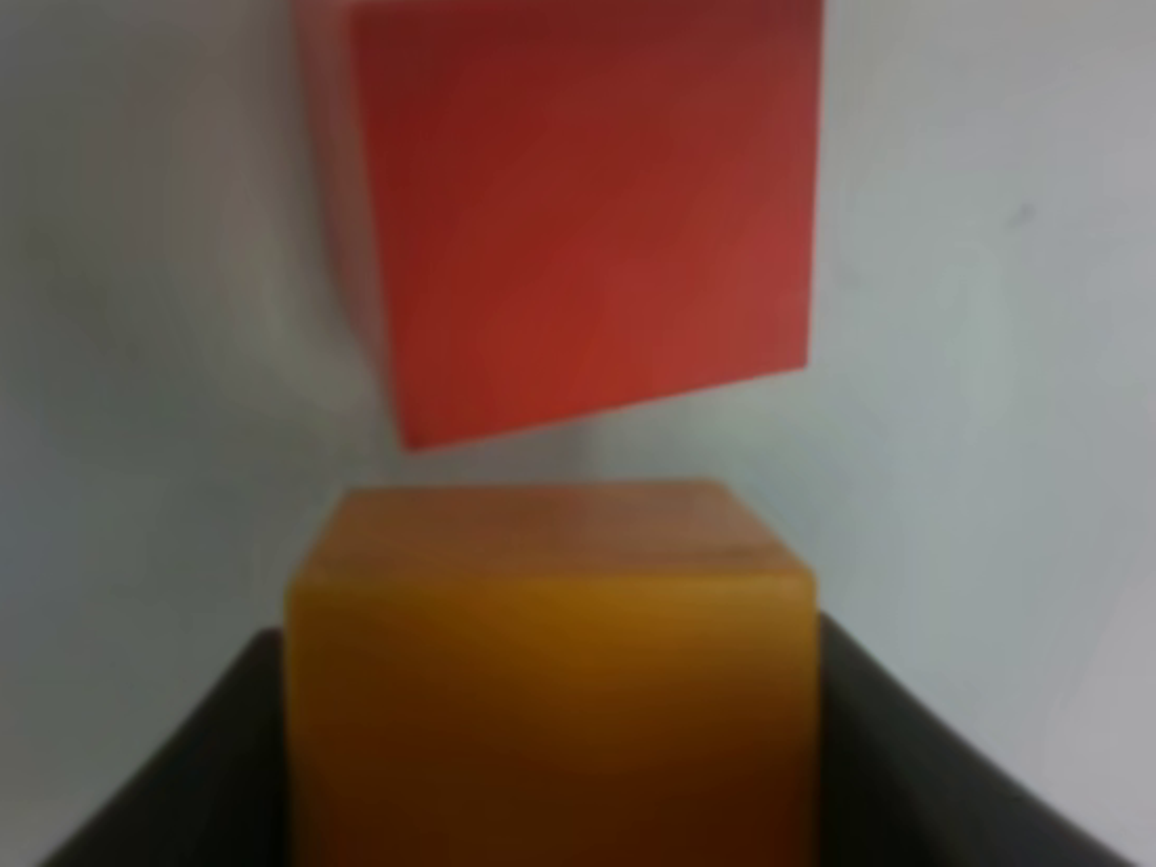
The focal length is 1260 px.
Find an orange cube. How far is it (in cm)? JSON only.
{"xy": [571, 672], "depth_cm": 10.2}
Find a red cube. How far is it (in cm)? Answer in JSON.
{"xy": [561, 85], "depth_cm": 10.0}
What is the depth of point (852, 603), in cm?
18.9
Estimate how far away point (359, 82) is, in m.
0.096
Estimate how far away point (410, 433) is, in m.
0.111
